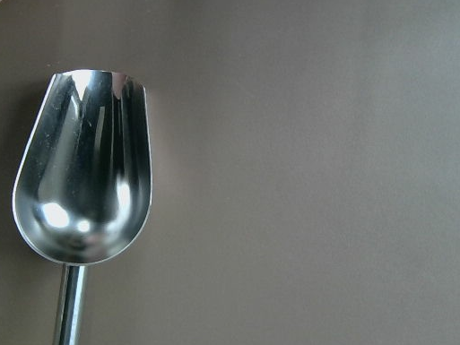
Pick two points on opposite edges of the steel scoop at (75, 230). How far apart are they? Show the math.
True span ≈ 8.7 cm
Endpoints: (18, 230), (141, 230)
Apparent span = 141 − 18 = 123 px
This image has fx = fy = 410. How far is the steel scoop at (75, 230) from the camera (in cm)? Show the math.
Depth = focal length × true span / apparent span = 410 × 8.7 / 123 = 29.0 cm
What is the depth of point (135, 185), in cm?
30.7
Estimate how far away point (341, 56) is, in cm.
33.3
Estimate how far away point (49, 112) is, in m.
0.310
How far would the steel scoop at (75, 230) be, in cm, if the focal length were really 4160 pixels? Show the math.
Depth = focal length × true span / apparent span = 4160 × 8.7 / 123 = 294.2 cm
